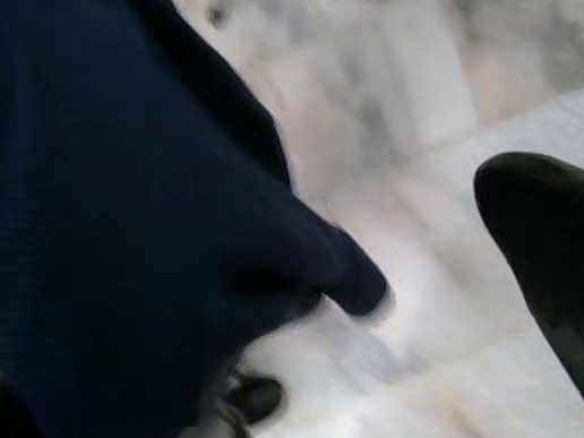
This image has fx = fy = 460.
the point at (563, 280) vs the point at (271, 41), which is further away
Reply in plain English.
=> The point at (271, 41) is the more distant one.
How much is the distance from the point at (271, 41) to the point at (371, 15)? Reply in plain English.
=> Straight line: 0.194 m.
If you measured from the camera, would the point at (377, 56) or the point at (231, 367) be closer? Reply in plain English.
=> The point at (231, 367) is the nearer one.
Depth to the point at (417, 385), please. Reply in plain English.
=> Maybe 0.654 m.
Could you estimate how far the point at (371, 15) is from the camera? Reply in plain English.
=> 0.833 m, roughly.
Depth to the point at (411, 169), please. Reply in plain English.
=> The point at (411, 169) sits about 0.742 m away.
